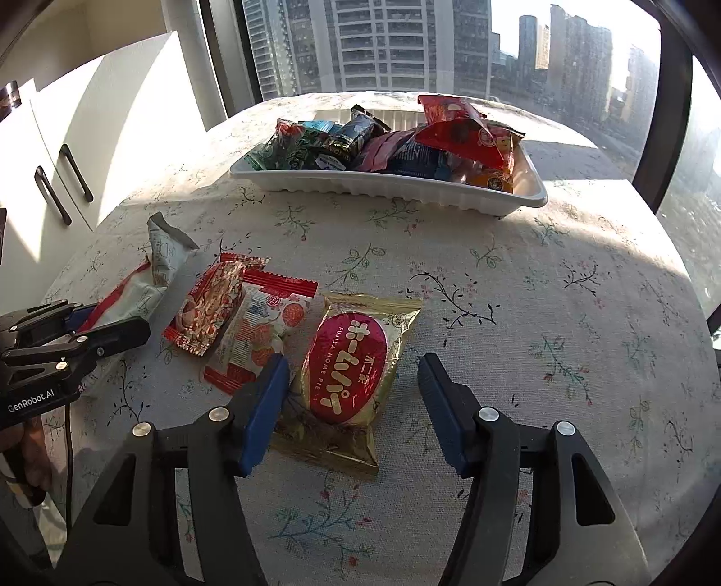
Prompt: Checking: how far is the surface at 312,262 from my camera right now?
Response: 178mm.

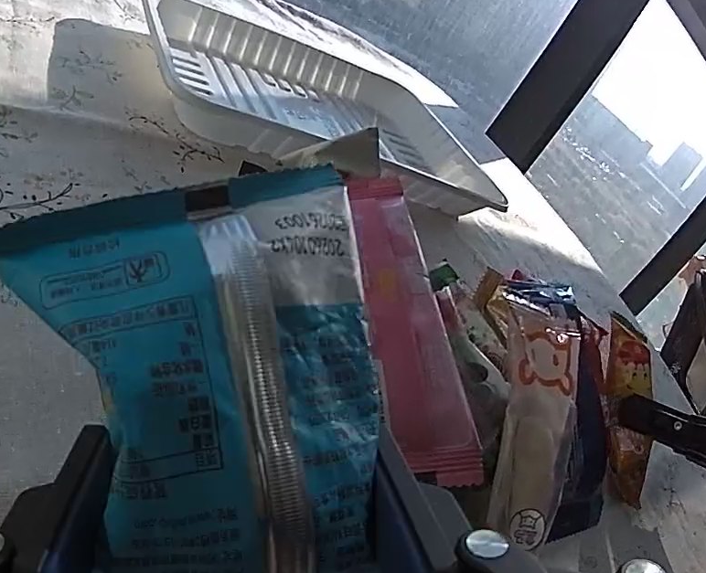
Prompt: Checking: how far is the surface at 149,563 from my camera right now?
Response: 85mm.

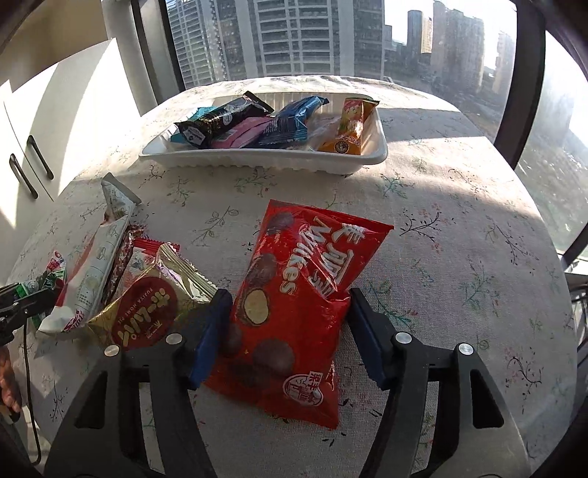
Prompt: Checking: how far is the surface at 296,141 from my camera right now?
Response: 211mm.

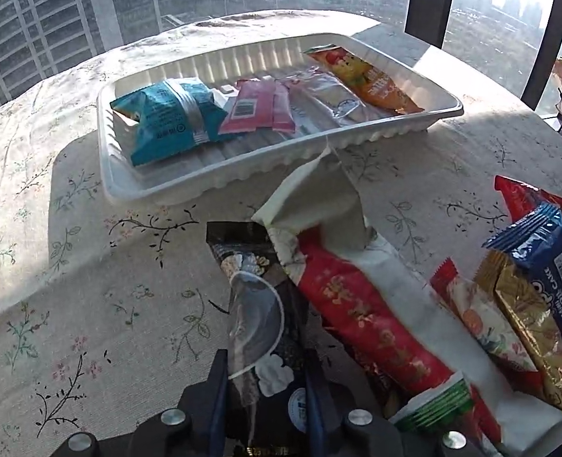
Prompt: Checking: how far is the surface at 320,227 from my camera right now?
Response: 114mm.

